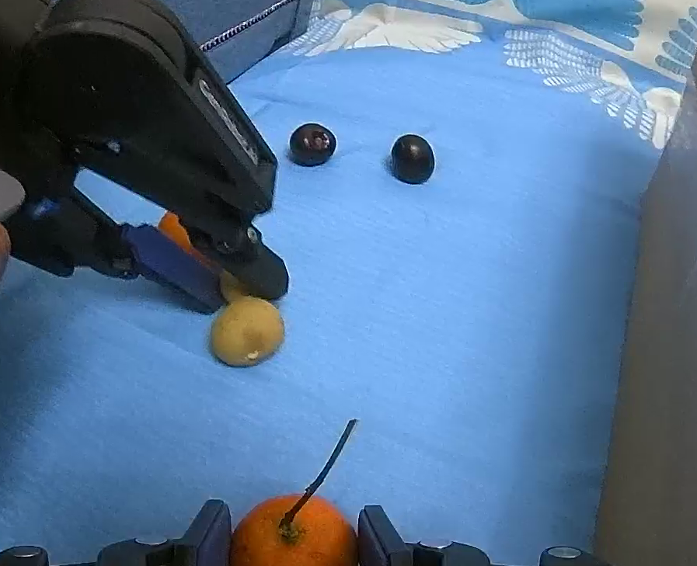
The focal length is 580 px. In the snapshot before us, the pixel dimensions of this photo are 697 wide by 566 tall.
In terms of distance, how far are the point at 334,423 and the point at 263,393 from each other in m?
0.03

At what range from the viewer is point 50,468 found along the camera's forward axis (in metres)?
0.19

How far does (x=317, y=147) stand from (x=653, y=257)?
19.4cm

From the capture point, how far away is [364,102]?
0.40 metres

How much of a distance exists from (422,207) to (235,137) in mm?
181

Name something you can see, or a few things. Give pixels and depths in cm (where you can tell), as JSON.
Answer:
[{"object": "yellow fruit", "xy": [245, 331], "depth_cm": 22.3}, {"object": "thin stem", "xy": [322, 477]}]

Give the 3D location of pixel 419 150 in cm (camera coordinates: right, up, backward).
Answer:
(4.2, 7.7, -32.8)

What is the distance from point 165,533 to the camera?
0.18m

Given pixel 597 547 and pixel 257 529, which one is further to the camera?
pixel 597 547

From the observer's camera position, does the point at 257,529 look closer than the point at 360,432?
Yes

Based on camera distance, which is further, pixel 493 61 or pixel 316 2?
pixel 316 2

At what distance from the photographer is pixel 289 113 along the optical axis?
39.1cm

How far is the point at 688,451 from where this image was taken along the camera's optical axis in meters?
0.14

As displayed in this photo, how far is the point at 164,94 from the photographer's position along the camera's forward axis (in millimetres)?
131

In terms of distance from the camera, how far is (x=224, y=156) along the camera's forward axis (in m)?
0.15

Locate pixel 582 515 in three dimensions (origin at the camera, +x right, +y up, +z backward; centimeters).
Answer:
(9.0, -8.3, -19.2)

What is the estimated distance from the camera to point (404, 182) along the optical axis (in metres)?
0.34

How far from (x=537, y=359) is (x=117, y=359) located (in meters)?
0.18
